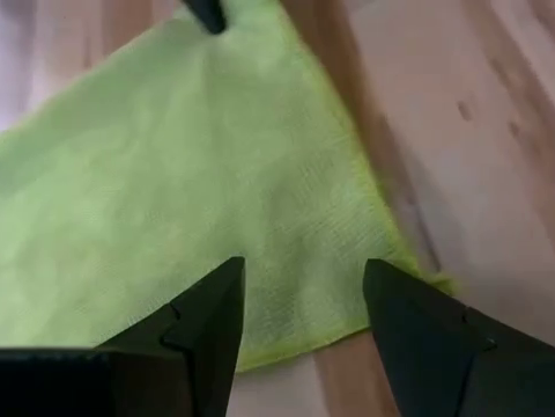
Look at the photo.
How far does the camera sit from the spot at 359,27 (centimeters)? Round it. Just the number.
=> 14
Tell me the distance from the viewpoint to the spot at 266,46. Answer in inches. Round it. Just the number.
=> 6
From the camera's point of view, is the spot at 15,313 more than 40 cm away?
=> No
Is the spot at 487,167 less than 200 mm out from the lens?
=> Yes
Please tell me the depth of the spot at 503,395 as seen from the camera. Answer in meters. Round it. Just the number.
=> 0.05
